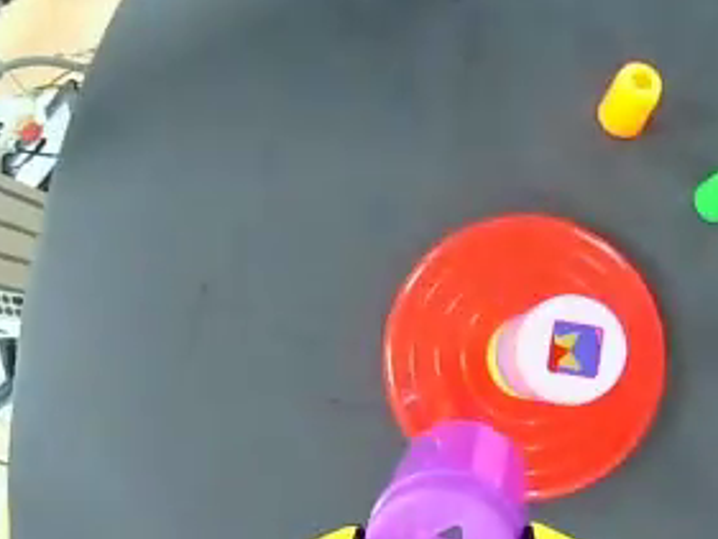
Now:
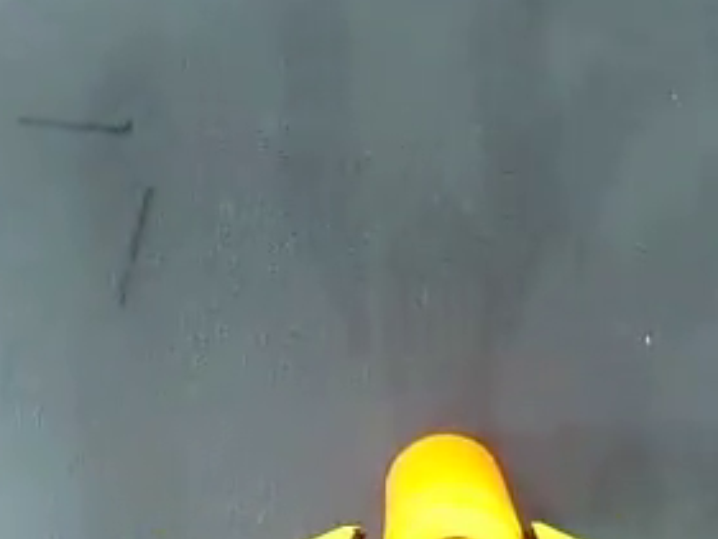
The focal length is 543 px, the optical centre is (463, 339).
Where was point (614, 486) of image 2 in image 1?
[694, 116]
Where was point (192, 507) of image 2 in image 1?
[525, 130]
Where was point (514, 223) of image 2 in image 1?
[636, 32]
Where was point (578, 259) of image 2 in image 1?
[660, 42]
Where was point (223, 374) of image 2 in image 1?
[537, 79]
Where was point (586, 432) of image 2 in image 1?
[678, 97]
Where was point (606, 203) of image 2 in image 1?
[666, 26]
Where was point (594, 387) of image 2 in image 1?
[676, 82]
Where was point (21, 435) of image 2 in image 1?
[419, 118]
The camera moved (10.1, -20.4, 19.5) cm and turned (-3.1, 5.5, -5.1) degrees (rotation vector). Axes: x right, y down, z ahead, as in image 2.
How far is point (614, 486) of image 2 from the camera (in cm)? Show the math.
In image 1: (694, 116)
Lens distortion: too large to triangulate
Estimated depth ≈ 14.6 cm
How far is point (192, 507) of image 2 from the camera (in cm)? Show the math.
In image 1: (525, 130)
Lens distortion: too large to triangulate
Estimated depth ≈ 14.0 cm
